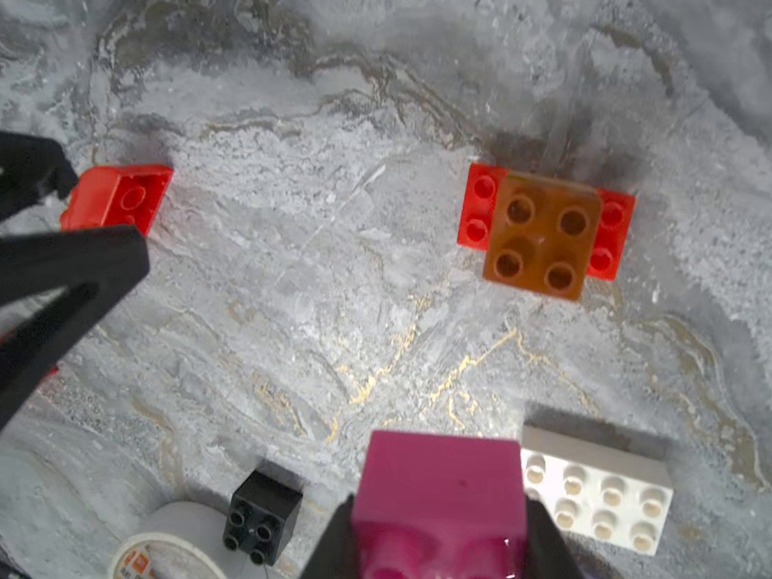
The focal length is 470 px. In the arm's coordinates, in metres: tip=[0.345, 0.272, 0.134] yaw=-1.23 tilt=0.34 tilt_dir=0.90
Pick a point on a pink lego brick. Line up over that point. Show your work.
Pink lego brick: at (440, 528)
Where the gripper would land: (447, 530)
Gap right in the image ≈ 0.000 m
Gap up in the image ≈ 0.007 m
Image right, in the arm's axes = (cos(yaw), sin(yaw)) = (cos(-1.23), sin(-1.23)) = (0.334, -0.942)
Image up, in the arm's axes = (-sin(yaw), cos(yaw)) = (0.942, 0.334)
Move = gap right * image right + gap up * image up = 0.000 * (0.334, -0.942) + 0.007 * (0.942, 0.334) = (0.007, 0.002) m
Goal = tip + move = (0.345, 0.272) + (0.007, 0.002) = (0.352, 0.274) m
Length of the move = sqrt(0.007^2 + 0.002^2) = 0.007 m
Lined up to begin with (within 0.02 m)? 0.007 < 0.02, so yes
